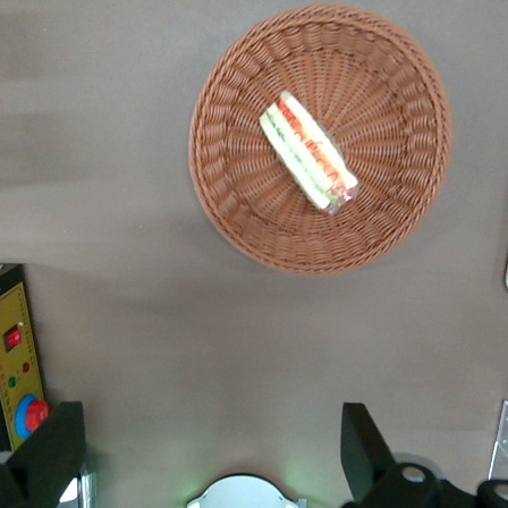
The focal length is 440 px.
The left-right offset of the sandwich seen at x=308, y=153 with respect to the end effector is eight centimetres to the right.
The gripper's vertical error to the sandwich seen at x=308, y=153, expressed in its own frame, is twelve centimetres up.
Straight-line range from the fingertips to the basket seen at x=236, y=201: forty-one centimetres.
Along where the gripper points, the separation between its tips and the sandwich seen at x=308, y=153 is thirty-two centimetres.
